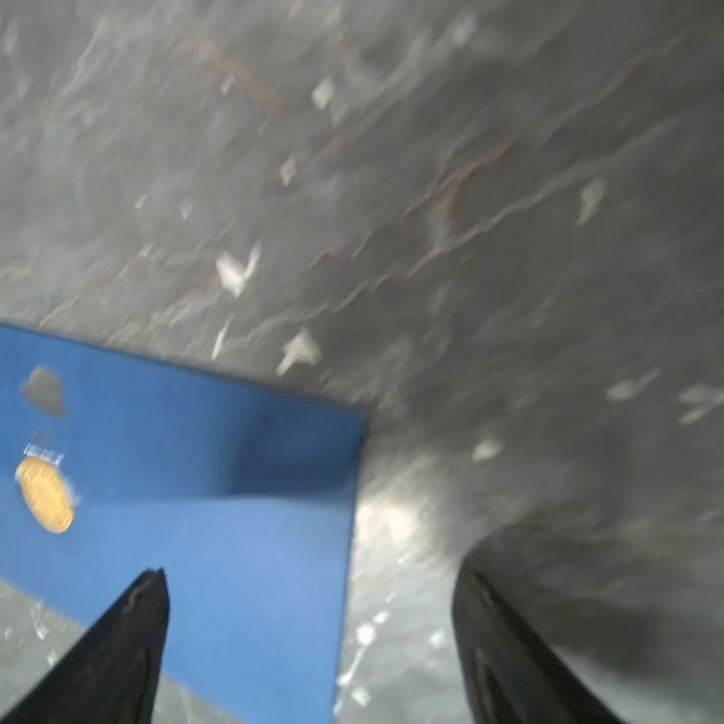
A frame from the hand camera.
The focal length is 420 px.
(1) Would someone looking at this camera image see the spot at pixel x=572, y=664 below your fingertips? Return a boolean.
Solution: True.
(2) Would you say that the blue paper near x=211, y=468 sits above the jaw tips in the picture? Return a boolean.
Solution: True.
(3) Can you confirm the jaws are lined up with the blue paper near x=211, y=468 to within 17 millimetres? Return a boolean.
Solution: false
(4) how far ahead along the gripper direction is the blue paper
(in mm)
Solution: Looks like 29 millimetres.
